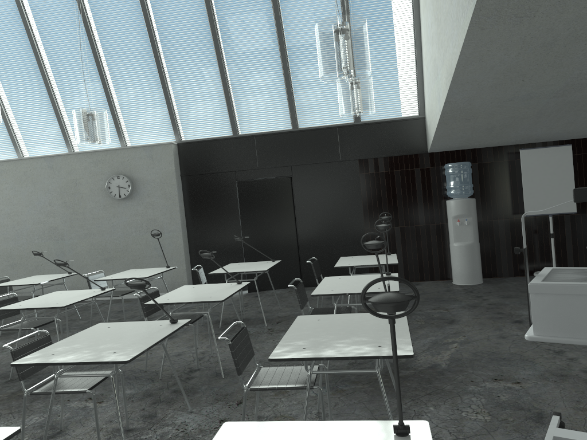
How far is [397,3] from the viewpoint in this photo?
23.9 feet

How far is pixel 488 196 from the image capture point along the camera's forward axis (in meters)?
7.66

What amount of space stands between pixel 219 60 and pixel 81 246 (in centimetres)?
391

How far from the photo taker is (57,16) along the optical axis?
7972mm

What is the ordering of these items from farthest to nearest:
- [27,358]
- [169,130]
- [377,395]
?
[169,130] > [377,395] > [27,358]

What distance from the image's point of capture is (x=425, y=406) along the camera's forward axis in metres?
3.36

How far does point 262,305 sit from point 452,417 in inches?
163

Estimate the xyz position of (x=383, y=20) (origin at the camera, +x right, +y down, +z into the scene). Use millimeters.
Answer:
(1310, -2891, 7377)

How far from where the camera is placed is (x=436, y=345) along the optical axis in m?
4.62

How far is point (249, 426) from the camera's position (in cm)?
176

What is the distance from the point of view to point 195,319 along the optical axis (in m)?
4.65

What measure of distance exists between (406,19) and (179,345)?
547cm

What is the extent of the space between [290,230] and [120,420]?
18.5ft

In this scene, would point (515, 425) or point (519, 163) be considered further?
point (519, 163)

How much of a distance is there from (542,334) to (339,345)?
3.20 feet

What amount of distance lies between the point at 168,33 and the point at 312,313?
17.7 ft

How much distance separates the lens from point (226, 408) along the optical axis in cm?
360

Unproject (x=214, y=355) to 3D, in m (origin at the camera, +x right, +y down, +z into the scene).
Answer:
(-0.76, 1.30, 4.89)

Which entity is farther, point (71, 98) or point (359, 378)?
point (71, 98)

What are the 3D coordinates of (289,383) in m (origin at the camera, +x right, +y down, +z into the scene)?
(-0.02, 0.91, 2.83)

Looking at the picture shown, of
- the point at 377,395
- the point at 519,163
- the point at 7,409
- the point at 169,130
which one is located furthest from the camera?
the point at 169,130

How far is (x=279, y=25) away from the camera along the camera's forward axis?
757 cm

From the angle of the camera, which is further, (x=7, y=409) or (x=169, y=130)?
(x=169, y=130)
